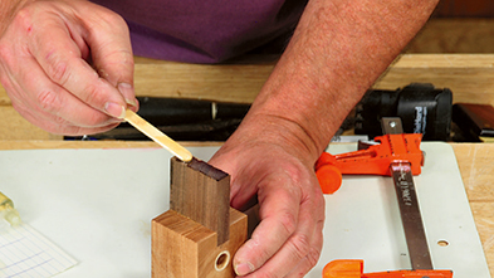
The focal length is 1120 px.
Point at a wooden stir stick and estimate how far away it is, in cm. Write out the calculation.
Position in the image: (159, 136)
Edges: (126, 113), (191, 159)
Span in pixels = sqrt((191 - 126)**2 + (159 - 113)**2) = 80 px
Actual span ~ 5.7 cm
Depth = focal length * actual span / span in pixels = 1120 * 5.7 / 80 = 79.8 cm
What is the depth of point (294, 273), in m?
0.854
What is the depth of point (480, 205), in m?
0.935
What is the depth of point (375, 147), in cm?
96.4
